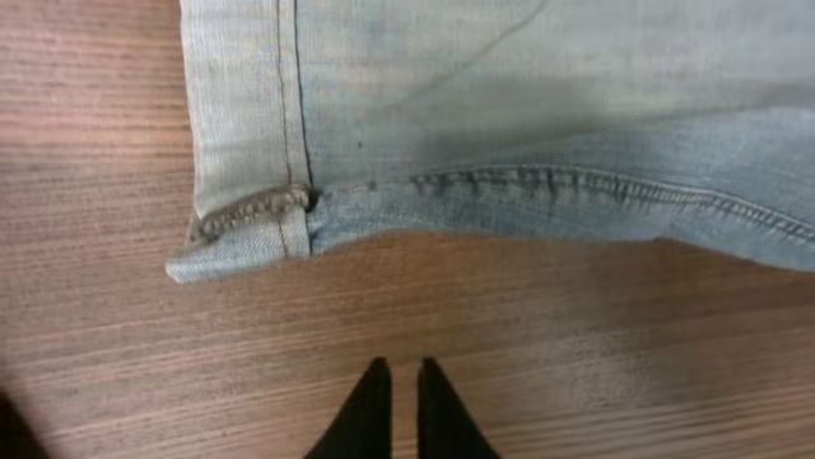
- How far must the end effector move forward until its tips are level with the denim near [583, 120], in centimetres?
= 9.2
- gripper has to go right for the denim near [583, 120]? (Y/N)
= Y
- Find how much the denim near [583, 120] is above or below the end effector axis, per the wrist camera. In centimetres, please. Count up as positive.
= +4.0
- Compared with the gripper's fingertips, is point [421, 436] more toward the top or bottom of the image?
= bottom
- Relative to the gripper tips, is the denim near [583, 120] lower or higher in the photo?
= higher
